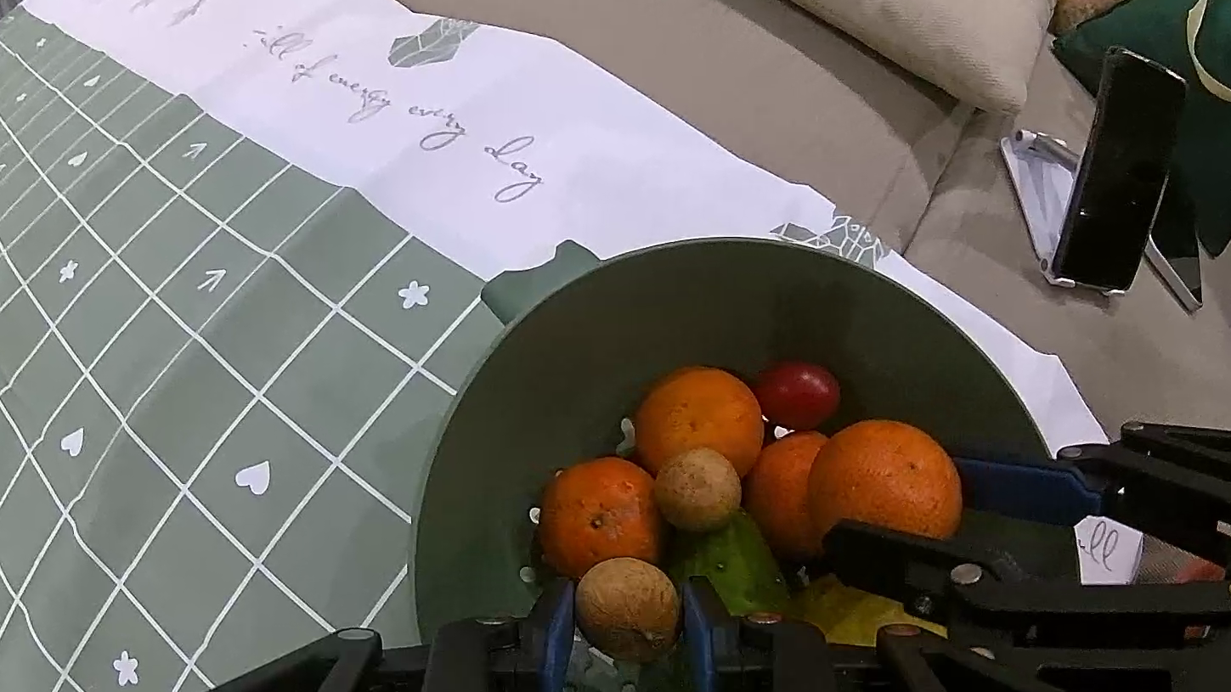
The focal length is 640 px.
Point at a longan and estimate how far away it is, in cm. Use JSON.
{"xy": [629, 607], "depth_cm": 14.5}
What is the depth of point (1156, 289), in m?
0.350
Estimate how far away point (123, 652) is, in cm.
17.5
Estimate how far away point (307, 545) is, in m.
0.207
